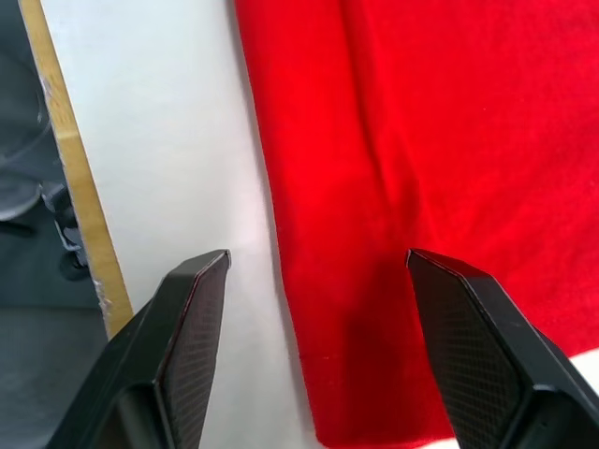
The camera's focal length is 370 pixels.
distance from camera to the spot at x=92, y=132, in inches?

4

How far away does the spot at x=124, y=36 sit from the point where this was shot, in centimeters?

12

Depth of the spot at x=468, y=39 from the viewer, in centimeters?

12

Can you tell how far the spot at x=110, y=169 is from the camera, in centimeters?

11

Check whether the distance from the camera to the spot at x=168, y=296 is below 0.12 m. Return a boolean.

True

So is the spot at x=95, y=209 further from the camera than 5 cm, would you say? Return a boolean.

True

